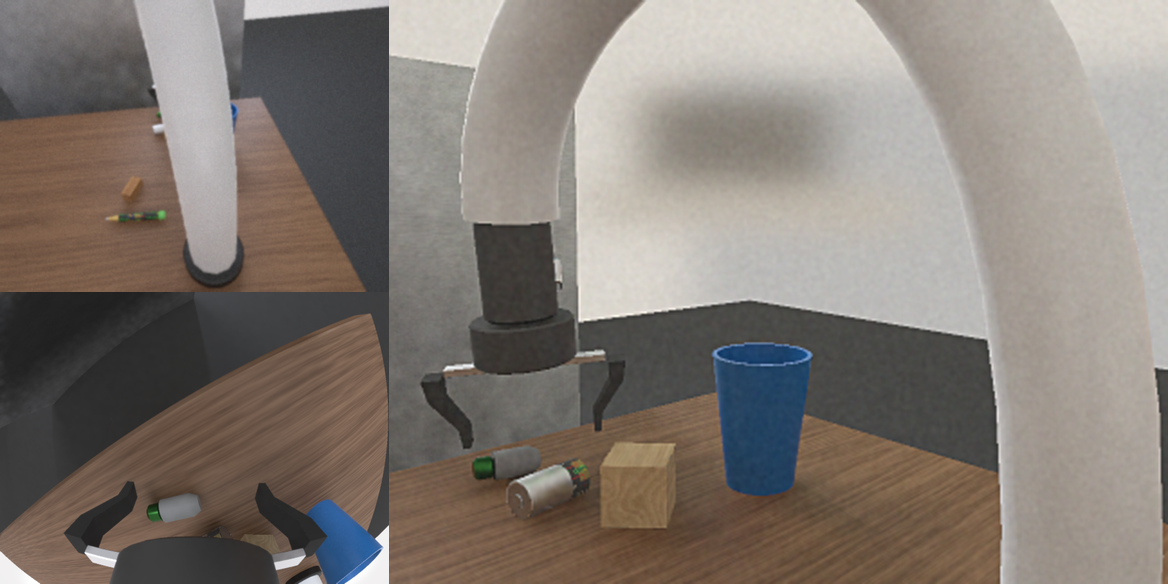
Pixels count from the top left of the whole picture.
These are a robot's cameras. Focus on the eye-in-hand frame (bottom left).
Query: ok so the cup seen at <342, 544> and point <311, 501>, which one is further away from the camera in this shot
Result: Point <311, 501>.
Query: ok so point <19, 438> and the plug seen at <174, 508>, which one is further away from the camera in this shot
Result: Point <19, 438>.
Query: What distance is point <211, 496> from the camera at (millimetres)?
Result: It's roughly 157 millimetres from the lens.
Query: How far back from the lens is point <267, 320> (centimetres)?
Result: I'd say 76.6 centimetres.
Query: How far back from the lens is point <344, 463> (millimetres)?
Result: Around 157 millimetres.
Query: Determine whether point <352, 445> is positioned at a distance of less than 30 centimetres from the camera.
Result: Yep
